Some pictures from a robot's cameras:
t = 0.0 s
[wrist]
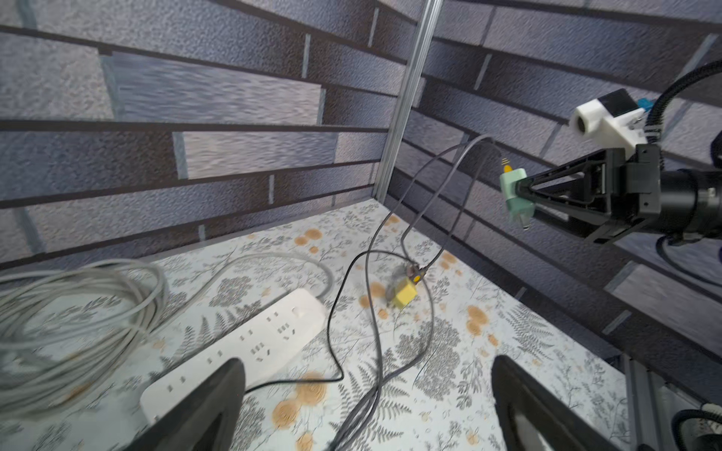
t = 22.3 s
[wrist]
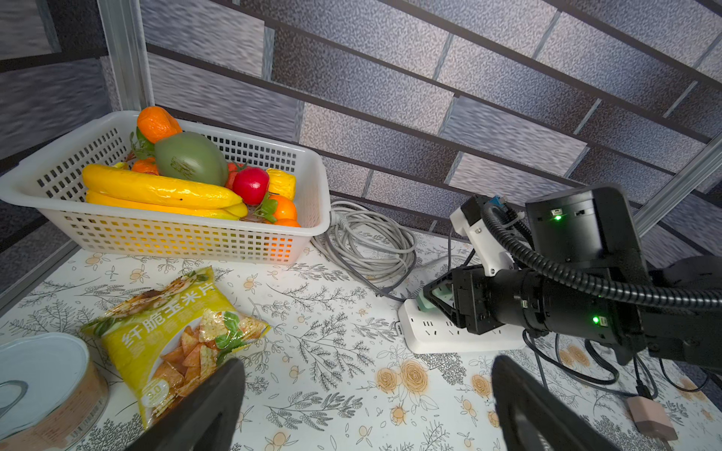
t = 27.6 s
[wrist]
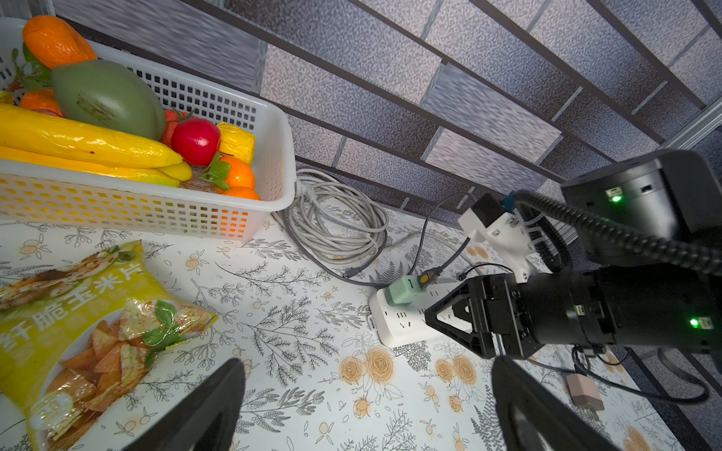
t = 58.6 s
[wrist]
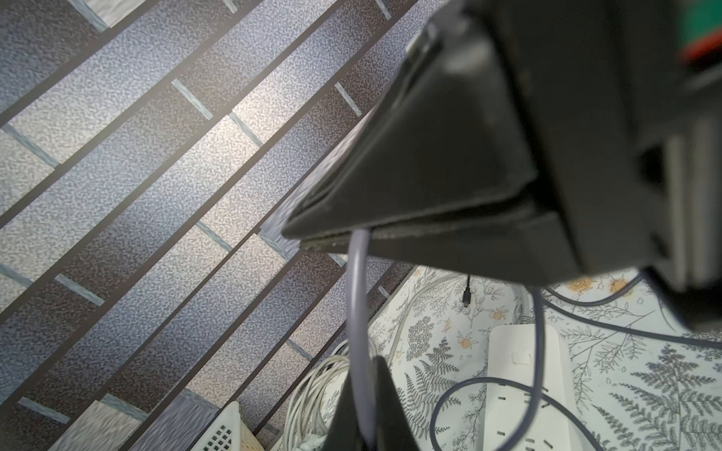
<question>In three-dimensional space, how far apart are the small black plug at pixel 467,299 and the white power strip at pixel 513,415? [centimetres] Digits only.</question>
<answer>16.8</answer>
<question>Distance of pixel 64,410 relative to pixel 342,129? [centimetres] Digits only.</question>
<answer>65.3</answer>
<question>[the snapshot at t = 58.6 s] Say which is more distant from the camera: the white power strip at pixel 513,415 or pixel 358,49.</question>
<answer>pixel 358,49</answer>
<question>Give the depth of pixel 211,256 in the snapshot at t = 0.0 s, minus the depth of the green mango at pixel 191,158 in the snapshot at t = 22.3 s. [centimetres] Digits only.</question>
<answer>10.4</answer>
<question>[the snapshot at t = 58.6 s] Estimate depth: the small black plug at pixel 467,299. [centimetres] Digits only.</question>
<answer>40.4</answer>
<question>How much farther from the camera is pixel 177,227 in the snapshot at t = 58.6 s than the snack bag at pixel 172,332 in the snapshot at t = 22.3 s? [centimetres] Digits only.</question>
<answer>18.2</answer>
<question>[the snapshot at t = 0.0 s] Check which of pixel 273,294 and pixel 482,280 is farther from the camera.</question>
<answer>pixel 482,280</answer>
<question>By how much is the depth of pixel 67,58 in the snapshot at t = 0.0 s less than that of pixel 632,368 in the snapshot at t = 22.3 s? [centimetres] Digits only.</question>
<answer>19.1</answer>
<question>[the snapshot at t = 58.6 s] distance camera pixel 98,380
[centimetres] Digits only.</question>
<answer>42.6</answer>
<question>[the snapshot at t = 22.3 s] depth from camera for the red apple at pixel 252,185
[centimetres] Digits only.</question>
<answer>41.6</answer>
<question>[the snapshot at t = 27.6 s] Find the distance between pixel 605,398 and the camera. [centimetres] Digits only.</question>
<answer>48.1</answer>
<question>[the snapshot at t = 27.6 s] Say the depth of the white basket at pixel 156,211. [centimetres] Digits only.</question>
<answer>27.6</answer>
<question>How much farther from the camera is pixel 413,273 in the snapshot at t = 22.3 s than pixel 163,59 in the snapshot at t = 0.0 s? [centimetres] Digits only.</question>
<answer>14.7</answer>
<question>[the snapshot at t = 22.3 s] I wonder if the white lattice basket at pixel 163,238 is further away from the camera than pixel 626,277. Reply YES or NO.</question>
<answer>YES</answer>
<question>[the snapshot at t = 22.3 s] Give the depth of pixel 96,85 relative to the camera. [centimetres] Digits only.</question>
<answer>38.7</answer>
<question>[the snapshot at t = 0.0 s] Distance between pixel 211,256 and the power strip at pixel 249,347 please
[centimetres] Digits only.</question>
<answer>22.1</answer>
